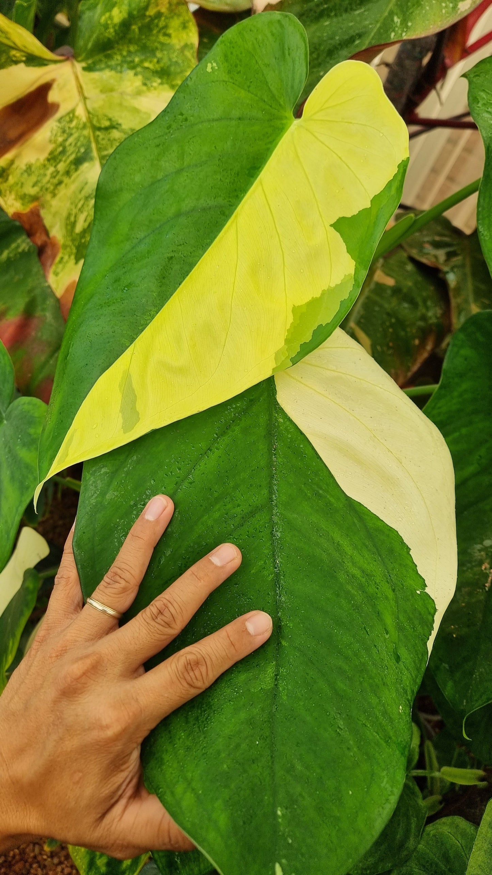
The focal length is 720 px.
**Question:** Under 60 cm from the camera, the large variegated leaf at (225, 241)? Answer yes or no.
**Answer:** yes

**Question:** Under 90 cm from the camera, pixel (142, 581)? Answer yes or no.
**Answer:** yes

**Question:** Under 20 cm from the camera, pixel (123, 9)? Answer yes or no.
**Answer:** no

